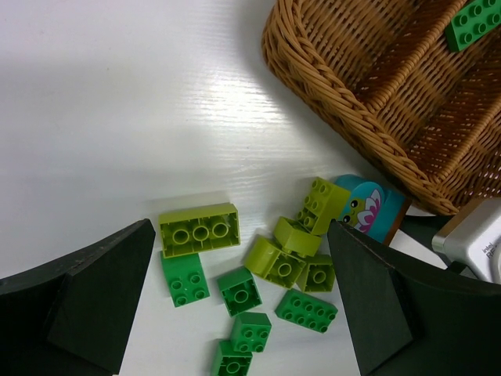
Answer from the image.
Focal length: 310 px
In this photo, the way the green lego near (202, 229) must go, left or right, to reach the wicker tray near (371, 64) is right.
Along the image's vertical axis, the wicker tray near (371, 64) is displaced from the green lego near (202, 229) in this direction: up.
